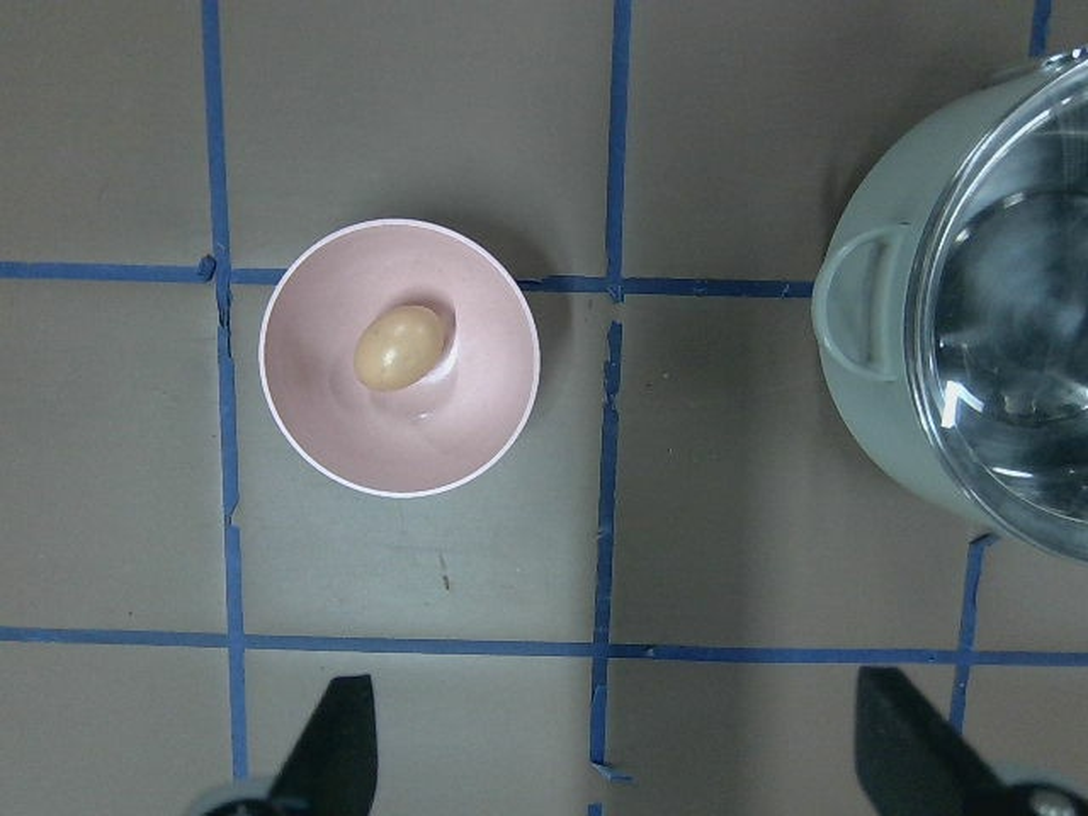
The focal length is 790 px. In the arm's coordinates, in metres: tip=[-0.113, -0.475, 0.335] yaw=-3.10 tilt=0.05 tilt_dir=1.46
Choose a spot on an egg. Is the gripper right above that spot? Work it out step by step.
Egg: pixel (402, 344)
Where the gripper would land: (572, 421)
Error right in the picture ≈ -0.097 m
Error up in the picture ≈ 0.052 m
Picture right, in the arm's axes = (cos(yaw), sin(yaw)) = (cos(-3.10), sin(-3.10)) = (-0.999, -0.042)
Picture up, in the arm's axes = (-sin(yaw), cos(yaw)) = (0.042, -0.999)
Move = error right × picture right + error up × picture up = -0.097 × (-0.999, -0.042) + 0.052 × (0.042, -0.999) = (0.099, -0.048) m
Target = tip + move = (-0.113, -0.475) + (0.099, -0.048) = (-0.014, -0.523) m
Distance to move = √(0.099² + (-0.048)²) = 0.110 m
Lined up (within 0.02 m)? 0.110 ≥ 0.02, so no
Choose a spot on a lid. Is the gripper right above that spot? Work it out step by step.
Lid: pixel (998, 281)
Where the gripper would land: (572, 421)
Error right in the picture ≈ 0.232 m
Error up in the picture ≈ 0.084 m
Picture right, in the arm's axes = (cos(yaw), sin(yaw)) = (cos(-3.10), sin(-3.10)) = (-0.999, -0.042)
Picture up, in the arm's axes = (-sin(yaw), cos(yaw)) = (0.042, -0.999)
Move = error right × picture right + error up × picture up = 0.232 × (-0.999, -0.042) + 0.084 × (0.042, -0.999) = (-0.228, -0.094) m
Target = tip + move = (-0.113, -0.475) + (-0.228, -0.094) = (-0.341, -0.569) m
Distance to move = √((-0.228)² + (-0.094)²) = 0.247 m
Lined up (within 0.02 m)? 0.247 ≥ 0.02, so no
